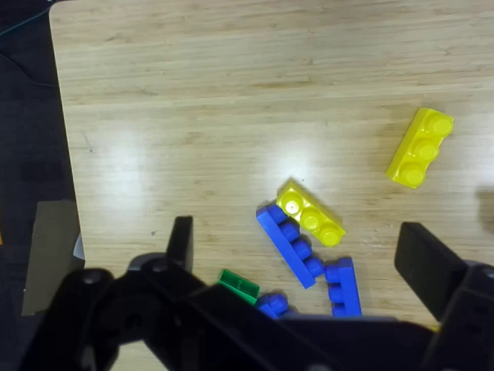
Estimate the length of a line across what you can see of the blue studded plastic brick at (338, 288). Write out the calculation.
Actual size ≈ 3.7 cm
Edge pixels: (328, 290), (356, 285)
Size in the image = sqrt((356 - 328)^2 + (290 - 285)^2) = 28 px
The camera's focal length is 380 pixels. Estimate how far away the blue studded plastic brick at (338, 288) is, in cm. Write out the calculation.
Distance = focal length * actual size / size in the image = 380 * 3.7 / 28 = 50.2 cm
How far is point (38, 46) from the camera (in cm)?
157.8
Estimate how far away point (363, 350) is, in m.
0.086
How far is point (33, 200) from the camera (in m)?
1.790
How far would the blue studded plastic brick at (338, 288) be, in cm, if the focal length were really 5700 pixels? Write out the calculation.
Distance = focal length * actual size / size in the image = 5700 * 3.7 / 28 = 753.2 cm
